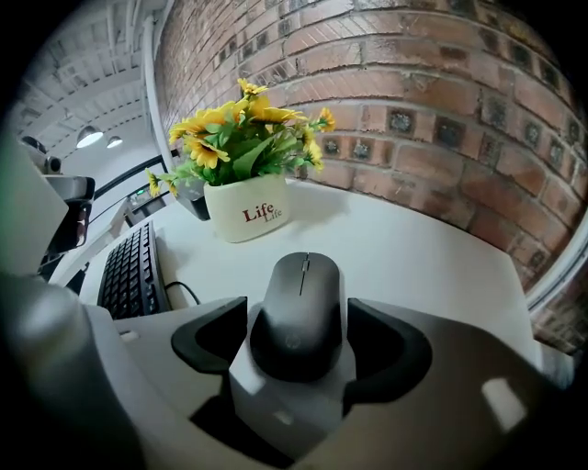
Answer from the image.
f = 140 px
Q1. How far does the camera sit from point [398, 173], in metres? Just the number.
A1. 0.20

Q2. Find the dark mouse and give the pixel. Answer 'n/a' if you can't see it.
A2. [299, 307]

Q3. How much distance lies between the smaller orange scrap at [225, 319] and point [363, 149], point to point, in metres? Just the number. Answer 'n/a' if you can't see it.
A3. n/a

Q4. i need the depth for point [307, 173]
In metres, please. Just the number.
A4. 0.33

